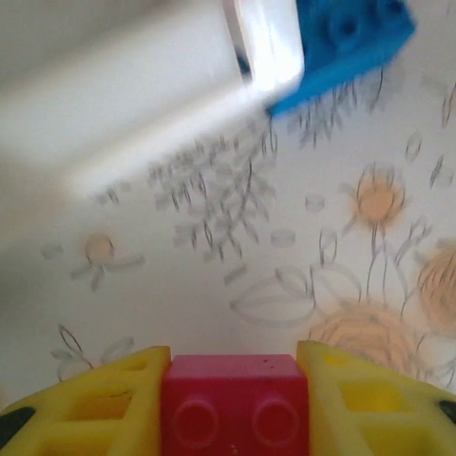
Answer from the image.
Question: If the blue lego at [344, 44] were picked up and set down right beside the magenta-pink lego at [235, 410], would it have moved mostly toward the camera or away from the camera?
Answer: Toward the camera.

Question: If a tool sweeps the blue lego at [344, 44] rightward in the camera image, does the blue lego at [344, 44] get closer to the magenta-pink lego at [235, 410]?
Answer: No.

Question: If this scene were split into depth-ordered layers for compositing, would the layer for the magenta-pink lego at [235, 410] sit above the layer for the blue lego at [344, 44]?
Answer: Yes.

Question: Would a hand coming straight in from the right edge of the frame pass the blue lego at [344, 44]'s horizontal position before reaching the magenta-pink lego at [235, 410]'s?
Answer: Yes.

